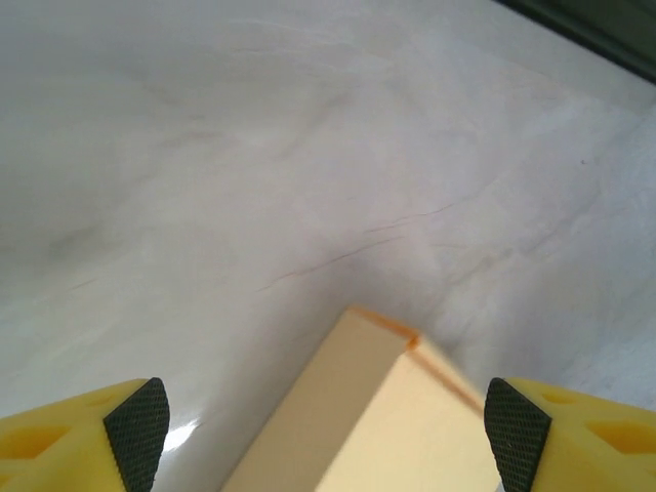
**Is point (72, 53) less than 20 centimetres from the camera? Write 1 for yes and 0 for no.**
1

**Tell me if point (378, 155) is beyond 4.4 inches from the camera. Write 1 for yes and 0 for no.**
1

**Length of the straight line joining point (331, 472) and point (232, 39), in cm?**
14.5 centimetres

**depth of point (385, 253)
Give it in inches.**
7.1 inches

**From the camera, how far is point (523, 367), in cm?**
26.0 centimetres

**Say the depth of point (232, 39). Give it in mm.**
130 millimetres

